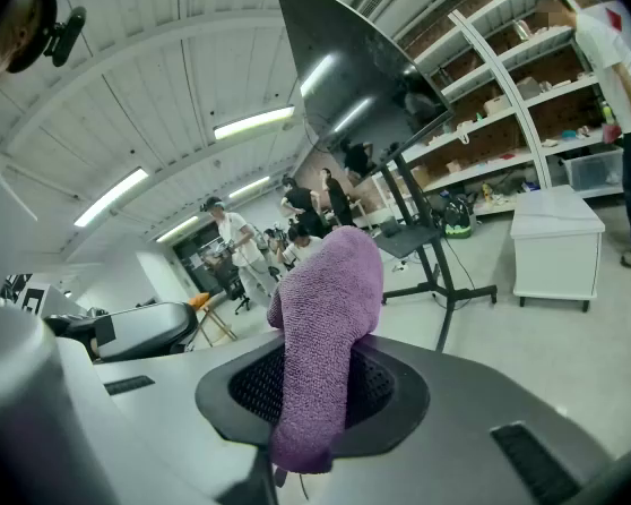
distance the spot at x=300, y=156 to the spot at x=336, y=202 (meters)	2.77
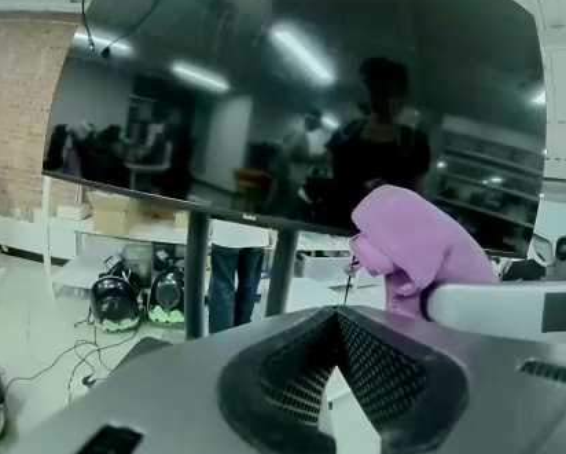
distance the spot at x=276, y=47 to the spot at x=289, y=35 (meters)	0.03
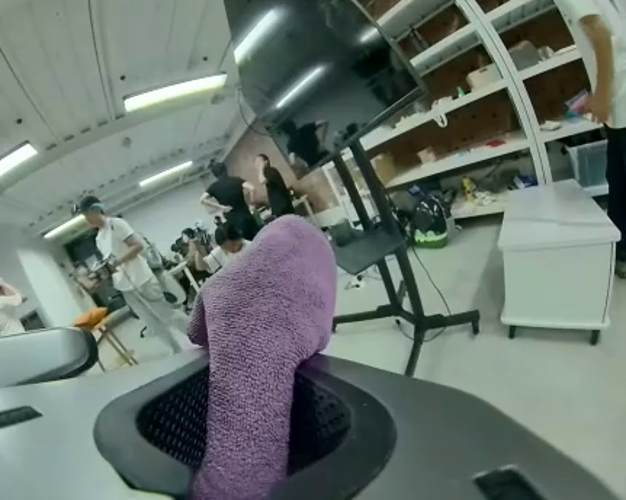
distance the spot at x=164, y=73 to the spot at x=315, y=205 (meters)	3.15
